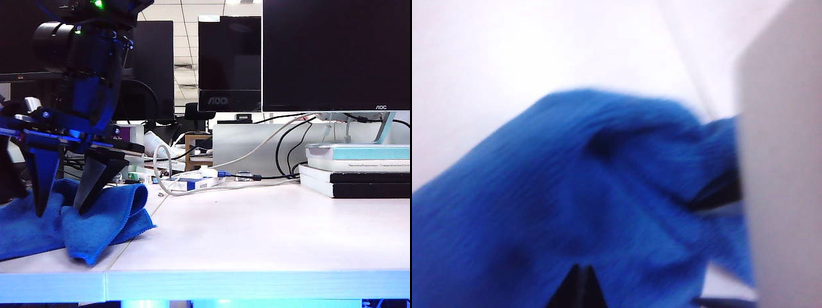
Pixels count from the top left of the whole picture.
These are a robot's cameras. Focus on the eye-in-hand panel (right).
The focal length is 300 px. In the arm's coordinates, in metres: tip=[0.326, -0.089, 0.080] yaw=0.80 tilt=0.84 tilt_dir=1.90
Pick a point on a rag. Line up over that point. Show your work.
Rag: at (559, 207)
Going straight down, the gripper lands at: (545, 253)
Gap right in the picture ≈ 0.003 m
Gap up in the picture ≈ 0.020 m
Picture right, in the arm's axes = (cos(yaw), sin(yaw)) = (cos(0.80), sin(0.80)) = (0.697, 0.717)
Picture up, in the arm's axes = (-sin(yaw), cos(yaw)) = (-0.717, 0.697)
Move = gap right * picture right + gap up * picture up = 0.003 * (0.697, 0.717) + 0.020 * (-0.717, 0.697) = (-0.012, 0.016) m
New position = tip + move = (0.326, -0.089) + (-0.012, 0.016) = (0.314, -0.073) m
Length of the move = sqrt((-0.012)^2 + 0.016^2) = 0.02000 m
Lined up before moving (within 0.02 m)? 0.02000 >= 0.02, so no
